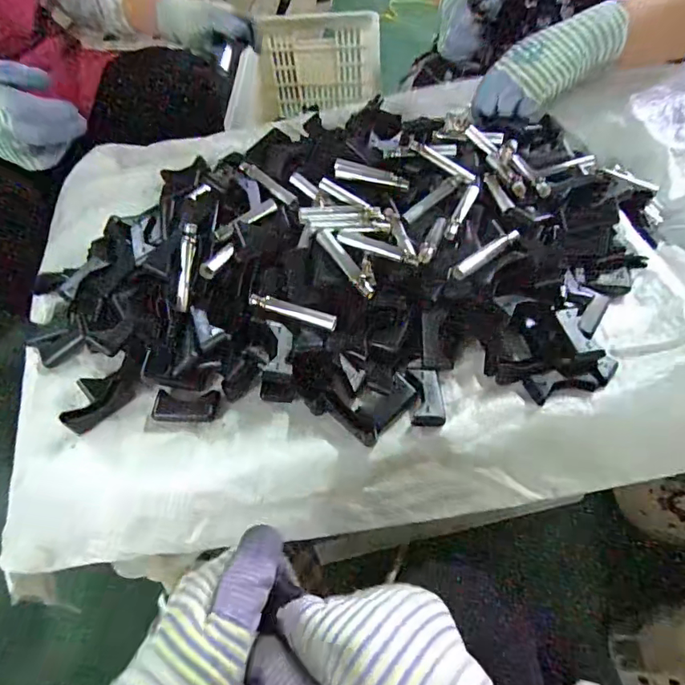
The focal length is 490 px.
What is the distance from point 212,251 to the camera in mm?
469

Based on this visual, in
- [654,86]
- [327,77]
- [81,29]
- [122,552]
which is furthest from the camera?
[327,77]

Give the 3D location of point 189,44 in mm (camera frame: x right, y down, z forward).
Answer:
(-237, -463, 755)

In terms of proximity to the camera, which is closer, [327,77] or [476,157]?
[476,157]

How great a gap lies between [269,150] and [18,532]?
1.561 feet

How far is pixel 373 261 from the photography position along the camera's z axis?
46.8 cm

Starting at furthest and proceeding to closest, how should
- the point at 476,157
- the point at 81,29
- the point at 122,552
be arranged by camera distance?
the point at 81,29 → the point at 476,157 → the point at 122,552

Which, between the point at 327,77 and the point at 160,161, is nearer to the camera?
the point at 160,161

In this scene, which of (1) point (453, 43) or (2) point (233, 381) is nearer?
(2) point (233, 381)

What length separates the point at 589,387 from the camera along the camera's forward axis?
1.402 ft

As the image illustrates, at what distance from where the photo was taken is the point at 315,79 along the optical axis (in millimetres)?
1256

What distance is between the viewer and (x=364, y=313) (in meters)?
0.443

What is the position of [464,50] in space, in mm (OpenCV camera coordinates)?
(174, -414, 692)

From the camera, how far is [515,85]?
1.911 ft

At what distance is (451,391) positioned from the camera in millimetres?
445

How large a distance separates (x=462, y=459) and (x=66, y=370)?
0.385 meters

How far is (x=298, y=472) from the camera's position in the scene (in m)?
0.415

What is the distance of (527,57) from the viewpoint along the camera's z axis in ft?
1.881

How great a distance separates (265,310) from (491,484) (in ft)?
0.824

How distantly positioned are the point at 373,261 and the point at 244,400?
179mm

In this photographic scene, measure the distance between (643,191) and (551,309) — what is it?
25.5cm

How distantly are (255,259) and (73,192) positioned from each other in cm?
32.7

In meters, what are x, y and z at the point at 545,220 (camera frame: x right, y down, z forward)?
(0.205, -0.124, 0.493)
